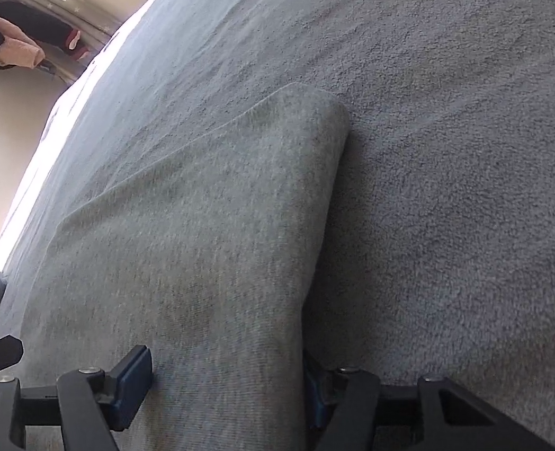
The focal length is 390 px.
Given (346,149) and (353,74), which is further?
(353,74)

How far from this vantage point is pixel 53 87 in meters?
2.405

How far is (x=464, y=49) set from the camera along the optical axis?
16.0 cm

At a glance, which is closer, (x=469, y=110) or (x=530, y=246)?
(x=530, y=246)

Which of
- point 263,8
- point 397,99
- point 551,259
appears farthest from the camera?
point 263,8

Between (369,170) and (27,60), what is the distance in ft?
8.639

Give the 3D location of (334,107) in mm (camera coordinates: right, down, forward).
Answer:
(28, -55, 178)

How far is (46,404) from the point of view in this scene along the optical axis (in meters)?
0.074

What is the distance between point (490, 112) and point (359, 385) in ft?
0.385

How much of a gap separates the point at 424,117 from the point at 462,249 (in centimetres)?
6.7

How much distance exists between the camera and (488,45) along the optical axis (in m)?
0.151

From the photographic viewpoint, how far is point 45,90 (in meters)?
2.336

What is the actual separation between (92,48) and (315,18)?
104.05 inches

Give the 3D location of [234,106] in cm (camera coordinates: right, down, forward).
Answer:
(-3.1, -9.2, 29.4)

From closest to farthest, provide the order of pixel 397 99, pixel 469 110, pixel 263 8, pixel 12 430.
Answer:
pixel 12 430, pixel 469 110, pixel 397 99, pixel 263 8

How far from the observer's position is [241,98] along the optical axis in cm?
29.4

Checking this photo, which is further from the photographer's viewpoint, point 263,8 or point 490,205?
point 263,8

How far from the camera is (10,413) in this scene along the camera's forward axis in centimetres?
5.9

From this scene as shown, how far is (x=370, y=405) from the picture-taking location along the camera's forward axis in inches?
3.08

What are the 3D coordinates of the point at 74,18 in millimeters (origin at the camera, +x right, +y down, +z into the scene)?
(-1288, -1439, 2129)

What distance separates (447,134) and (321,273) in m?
0.077

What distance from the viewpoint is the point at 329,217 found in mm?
160

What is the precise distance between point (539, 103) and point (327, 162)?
0.092 m
